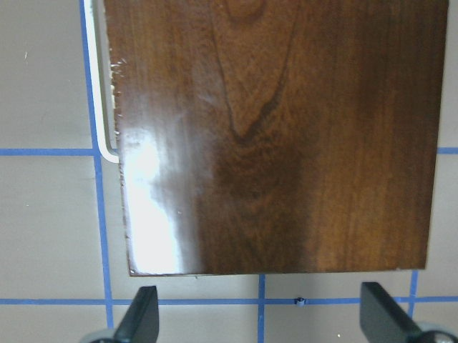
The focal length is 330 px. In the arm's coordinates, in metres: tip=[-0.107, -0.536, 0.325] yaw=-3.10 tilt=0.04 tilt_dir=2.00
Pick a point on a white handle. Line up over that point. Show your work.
White handle: at (110, 155)
Going straight down, the gripper lands at: (244, 219)
Offset right in the picture ≈ -0.127 m
Offset up in the picture ≈ 0.053 m
Picture right, in the arm's axes = (cos(yaw), sin(yaw)) = (cos(-3.10), sin(-3.10)) = (-0.999, -0.042)
Picture up, in the arm's axes = (-sin(yaw), cos(yaw)) = (0.042, -0.999)
Move = offset right × picture right + offset up × picture up = -0.127 × (-0.999, -0.042) + 0.053 × (0.042, -0.999) = (0.129, -0.048) m
Target = tip + move = (-0.107, -0.536) + (0.129, -0.048) = (0.022, -0.584) m
Length of the move = √(0.129² + (-0.048)²) = 0.138 m
Already lined up (within 0.02 m)? 0.138 ≥ 0.02, so no
